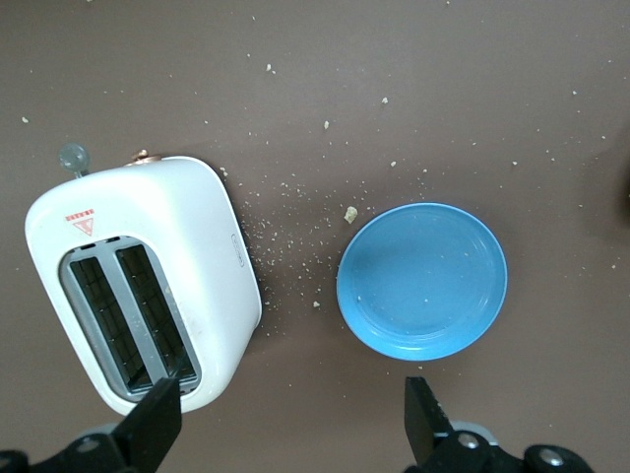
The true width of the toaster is 19.0 centimeters.
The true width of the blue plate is 19.7 centimeters.
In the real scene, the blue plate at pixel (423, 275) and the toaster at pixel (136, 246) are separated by 31.6 centimeters, point to point.
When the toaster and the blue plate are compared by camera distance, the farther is the blue plate.
